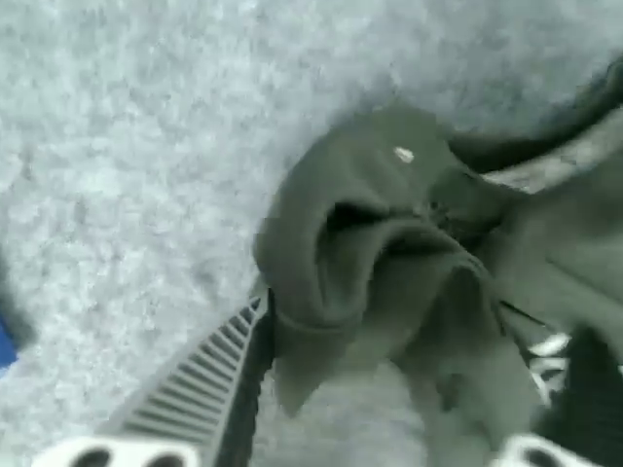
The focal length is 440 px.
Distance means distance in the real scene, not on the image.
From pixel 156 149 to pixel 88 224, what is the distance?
1.38 inches

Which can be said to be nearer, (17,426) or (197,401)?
(197,401)

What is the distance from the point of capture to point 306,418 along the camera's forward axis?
18.3cm

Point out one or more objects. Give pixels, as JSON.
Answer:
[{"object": "green shirt", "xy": [388, 263]}]

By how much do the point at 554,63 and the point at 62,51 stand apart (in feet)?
0.510

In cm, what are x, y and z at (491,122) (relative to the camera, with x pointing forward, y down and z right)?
(15.0, -3.8, 6.2)

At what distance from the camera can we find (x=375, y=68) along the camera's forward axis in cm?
14.2

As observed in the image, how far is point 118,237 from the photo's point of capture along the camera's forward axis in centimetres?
15.1

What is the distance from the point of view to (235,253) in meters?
0.157

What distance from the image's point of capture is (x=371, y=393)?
0.596 ft

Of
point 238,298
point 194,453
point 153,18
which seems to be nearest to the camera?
point 194,453

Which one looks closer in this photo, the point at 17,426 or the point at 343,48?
the point at 343,48

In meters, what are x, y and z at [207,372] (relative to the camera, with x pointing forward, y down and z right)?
(0.094, 0.029, -0.022)

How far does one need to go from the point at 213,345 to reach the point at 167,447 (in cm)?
3.2

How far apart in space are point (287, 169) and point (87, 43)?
71mm

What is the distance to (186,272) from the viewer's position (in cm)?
15.8

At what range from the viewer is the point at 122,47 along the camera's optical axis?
13.4 centimetres

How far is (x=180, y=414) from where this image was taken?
3.25 inches
